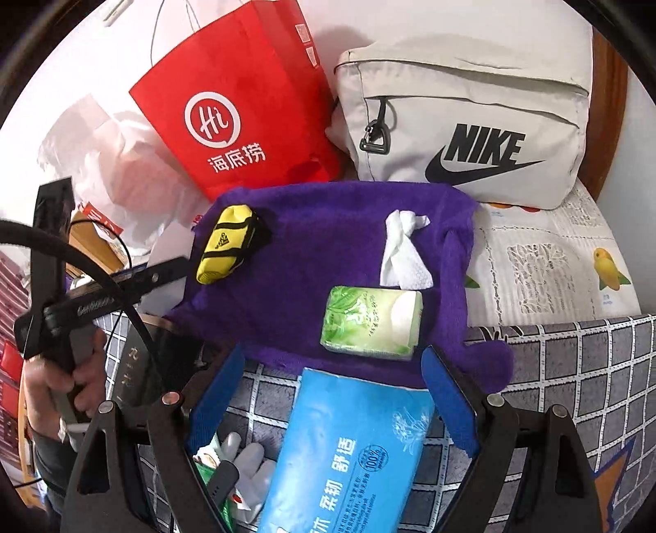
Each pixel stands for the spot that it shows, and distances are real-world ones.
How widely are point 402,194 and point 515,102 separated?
178mm

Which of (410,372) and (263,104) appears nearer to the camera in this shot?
(410,372)

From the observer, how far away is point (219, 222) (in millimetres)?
319

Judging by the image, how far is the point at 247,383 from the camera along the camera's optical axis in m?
0.222

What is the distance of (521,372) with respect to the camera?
15.4 cm

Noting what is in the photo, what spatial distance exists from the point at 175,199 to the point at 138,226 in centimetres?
8.1

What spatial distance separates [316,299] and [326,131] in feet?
0.698

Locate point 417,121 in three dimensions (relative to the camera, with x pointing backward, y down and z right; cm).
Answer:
(-21.1, -16.0, 8.5)

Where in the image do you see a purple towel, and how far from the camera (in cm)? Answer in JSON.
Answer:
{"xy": [328, 254], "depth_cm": 27.5}

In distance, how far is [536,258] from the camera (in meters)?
0.207

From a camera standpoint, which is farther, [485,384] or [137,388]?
[137,388]

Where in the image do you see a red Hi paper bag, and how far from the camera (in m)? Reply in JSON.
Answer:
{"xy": [242, 111], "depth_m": 0.228}

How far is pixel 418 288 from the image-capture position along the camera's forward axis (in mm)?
219

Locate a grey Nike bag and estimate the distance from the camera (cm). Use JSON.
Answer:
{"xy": [468, 131], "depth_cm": 19.7}

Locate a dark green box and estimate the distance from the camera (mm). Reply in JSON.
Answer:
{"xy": [140, 369], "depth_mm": 192}

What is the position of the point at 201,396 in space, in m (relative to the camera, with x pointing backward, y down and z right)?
(-0.071, 0.040, -0.045)

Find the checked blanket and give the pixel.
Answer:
(574, 369)

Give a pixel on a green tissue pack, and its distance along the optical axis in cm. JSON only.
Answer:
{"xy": [371, 324], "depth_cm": 19.4}

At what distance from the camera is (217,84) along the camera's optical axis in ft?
0.642

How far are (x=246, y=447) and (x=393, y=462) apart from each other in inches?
5.51

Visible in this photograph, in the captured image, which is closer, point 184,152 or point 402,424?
point 402,424

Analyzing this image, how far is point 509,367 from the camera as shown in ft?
0.499

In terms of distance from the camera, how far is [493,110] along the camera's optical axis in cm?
17.6
